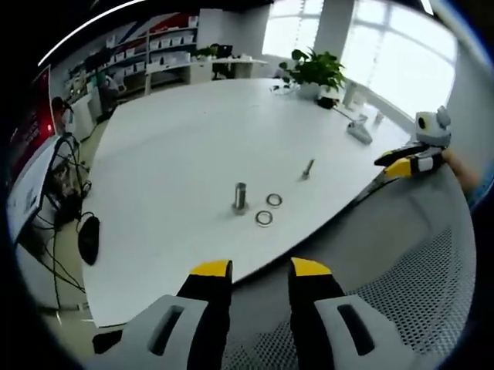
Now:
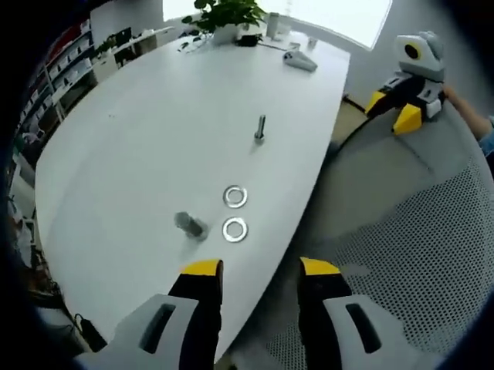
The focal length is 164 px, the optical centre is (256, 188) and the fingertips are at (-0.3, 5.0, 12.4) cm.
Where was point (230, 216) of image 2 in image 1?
[265, 210]
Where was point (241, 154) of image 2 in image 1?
[287, 180]
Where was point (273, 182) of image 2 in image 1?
[303, 204]
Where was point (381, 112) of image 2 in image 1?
[387, 165]
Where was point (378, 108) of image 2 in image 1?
[384, 161]
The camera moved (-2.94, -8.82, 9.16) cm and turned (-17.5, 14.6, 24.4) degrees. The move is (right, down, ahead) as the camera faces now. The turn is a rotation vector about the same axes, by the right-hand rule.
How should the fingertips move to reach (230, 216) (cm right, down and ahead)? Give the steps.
Match in image 1: (265, 210)
Lens distortion: small
Without the rotation = (265, 210) rotated by (17.5, -14.6, -24.4) degrees = (221, 164)
Parallax in y = 164 - 216 = -52 px
Pixels from centre = 164 - 188 = -24 px
Depth = (focal length * move down - pixels from centre * move ahead) / parallax = (164 * (-8.82) - (-24) * 9.16) / (-52) = (-1446.48 - (-219.84)) / (-52) = -1226.64 / (-52) = 23.6 cm
Right of the camera ~ -3.9 cm
Down from the camera ~ 4.1 cm
From the fingertips = (right, down, depth) - fingertips = (-3.9, 4.1, 23.6) - (-0.3, 5.0, 12.4) = (-3.6, -0.9, 11.2) cm
Between the fingers? no
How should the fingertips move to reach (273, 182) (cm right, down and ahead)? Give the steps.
Match in image 1: (303, 204)
Lens distortion: small
Without the rotation = (303, 204) rotated by (17.5, -14.6, -24.4) degrees = (253, 143)
Parallax in y = 143 - 182 = -39 px
Pixels from centre = 143 - 188 = -45 px
Depth = (focal length * move down - pixels from centre * move ahead) / parallax = (164 * (-8.82) - (-45) * 9.16) / (-39) = (-1446.48 - (-412.2)) / (-39) = -1034.28 / (-39) = 26.5 cm
Right of the camera = (x - centre x) * depth / focal length = (273 - 256) * 26.5 / 164 = 2.7 cm
Down from the camera = (y - centre y) * depth / focal length = (182 - 188) * 26.5 / 164 = -1.0 cm
From the fingertips = (right, down, depth) - fingertips = (2.7, -1.0, 26.5) - (-0.3, 5.0, 12.4) = (3.0, -6.0, 14.1) cm
Between the fingers? no
